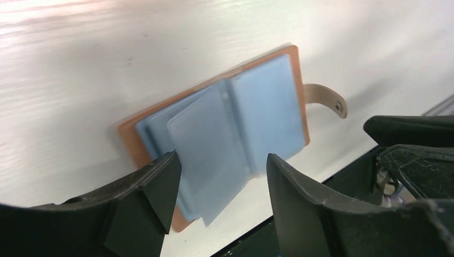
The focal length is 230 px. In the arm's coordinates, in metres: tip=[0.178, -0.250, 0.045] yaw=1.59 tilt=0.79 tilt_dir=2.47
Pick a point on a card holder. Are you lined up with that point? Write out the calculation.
Card holder: at (241, 118)
Where the gripper would land if it went straight down: (200, 141)
Gap right in the picture ≈ 0.037 m
Gap up in the picture ≈ 0.012 m
Picture right, in the arm's axes = (cos(yaw), sin(yaw)) = (cos(1.59), sin(1.59)) = (-0.019, 1.000)
Picture up, in the arm's axes = (-sin(yaw), cos(yaw)) = (-1.000, -0.019)
Move = gap right * picture right + gap up * picture up = 0.037 * (-0.019, 1.000) + 0.012 * (-1.000, -0.019) = (-0.013, 0.037) m
Goal = tip + move = (0.178, -0.250) + (-0.013, 0.037) = (0.165, -0.213) m
Distance to move = sqrt((-0.013)^2 + 0.037^2) = 0.039 m
Lined up (within 0.02 m)? 0.039 >= 0.02, so no
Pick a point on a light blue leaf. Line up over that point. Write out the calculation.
Light blue leaf: at (209, 155)
Where the gripper would land if it went straight down: (200, 141)
Gap right in the picture ≈ 0.007 m
Gap up in the picture ≈ -0.014 m
Picture right, in the arm's axes = (cos(yaw), sin(yaw)) = (cos(1.59), sin(1.59)) = (-0.019, 1.000)
Picture up, in the arm's axes = (-sin(yaw), cos(yaw)) = (-1.000, -0.019)
Move = gap right * picture right + gap up * picture up = 0.007 * (-0.019, 1.000) + (-0.014) * (-1.000, -0.019) = (0.014, 0.007) m
Goal = tip + move = (0.178, -0.250) + (0.014, 0.007) = (0.192, -0.243) m
Distance to move = sqrt(0.014^2 + 0.007^2) = 0.016 m
Lined up to begin with (within 0.02 m)? 0.016 < 0.02, so yes
